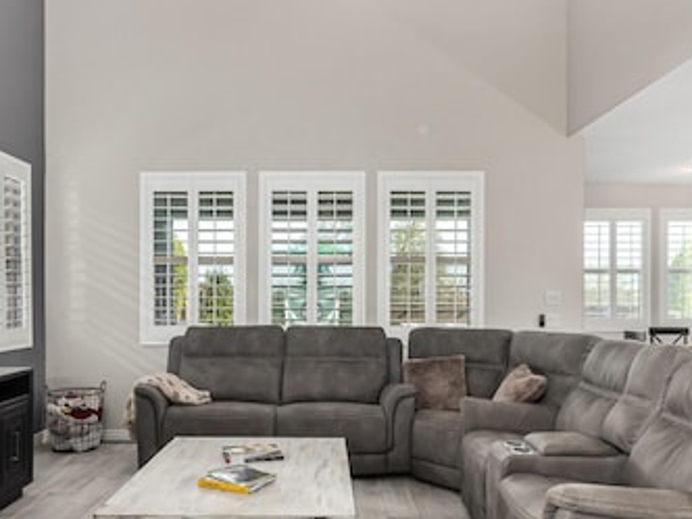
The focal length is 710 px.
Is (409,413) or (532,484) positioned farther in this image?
(409,413)

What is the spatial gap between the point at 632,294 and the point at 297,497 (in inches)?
287

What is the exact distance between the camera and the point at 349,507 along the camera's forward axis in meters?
2.68

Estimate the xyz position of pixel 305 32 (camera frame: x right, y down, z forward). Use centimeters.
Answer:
(-36, -193, 619)

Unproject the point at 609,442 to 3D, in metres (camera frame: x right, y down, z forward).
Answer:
(1.21, 0.85, 3.29)

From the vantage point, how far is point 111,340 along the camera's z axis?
5.99 metres

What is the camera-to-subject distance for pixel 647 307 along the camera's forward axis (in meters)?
8.98

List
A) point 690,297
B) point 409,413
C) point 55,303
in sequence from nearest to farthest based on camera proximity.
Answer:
point 409,413
point 55,303
point 690,297

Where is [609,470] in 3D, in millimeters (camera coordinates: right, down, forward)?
(1130, 909, 3070)

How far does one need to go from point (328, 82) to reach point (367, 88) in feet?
1.12

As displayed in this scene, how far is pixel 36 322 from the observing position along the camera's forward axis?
18.9ft

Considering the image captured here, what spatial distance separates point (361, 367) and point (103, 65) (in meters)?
3.40

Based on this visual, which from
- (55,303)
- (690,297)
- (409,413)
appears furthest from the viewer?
(690,297)

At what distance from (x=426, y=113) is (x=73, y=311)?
11.3 ft

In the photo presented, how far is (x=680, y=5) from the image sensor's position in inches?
165

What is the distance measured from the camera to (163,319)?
6036 mm

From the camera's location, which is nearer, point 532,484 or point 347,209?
point 532,484

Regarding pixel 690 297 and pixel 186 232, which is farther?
pixel 690 297

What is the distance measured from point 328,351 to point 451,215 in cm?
173

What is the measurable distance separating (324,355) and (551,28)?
341cm

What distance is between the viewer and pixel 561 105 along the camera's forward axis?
20.5ft

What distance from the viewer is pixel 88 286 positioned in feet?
19.7

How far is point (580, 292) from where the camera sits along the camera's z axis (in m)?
6.27
